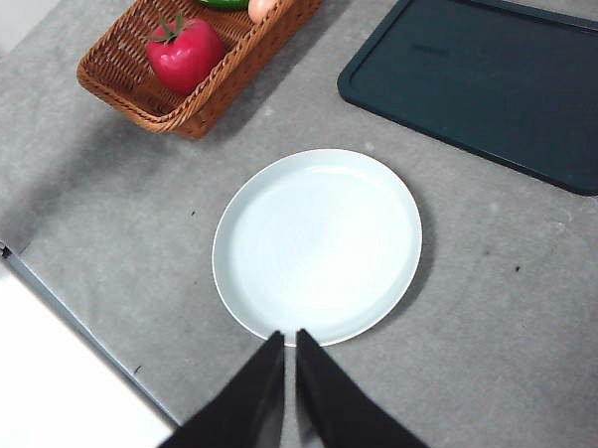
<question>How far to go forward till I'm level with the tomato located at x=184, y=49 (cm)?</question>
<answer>about 41.6 cm</answer>
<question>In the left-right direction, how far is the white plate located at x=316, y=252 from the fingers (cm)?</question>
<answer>right: 2.5 cm</answer>
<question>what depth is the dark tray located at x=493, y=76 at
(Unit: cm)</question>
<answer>about 41.4 cm</answer>
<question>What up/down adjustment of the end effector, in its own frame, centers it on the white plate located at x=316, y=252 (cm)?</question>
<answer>down: 8.4 cm</answer>
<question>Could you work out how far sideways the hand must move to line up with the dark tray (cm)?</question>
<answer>right: 18.8 cm</answer>
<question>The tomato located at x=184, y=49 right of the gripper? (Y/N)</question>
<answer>N</answer>
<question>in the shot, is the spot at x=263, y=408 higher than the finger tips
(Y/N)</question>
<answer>N</answer>
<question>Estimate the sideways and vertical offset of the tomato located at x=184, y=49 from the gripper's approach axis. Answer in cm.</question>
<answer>left: 11.0 cm / up: 8.6 cm</answer>
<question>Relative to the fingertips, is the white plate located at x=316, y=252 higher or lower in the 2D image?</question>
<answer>higher</answer>
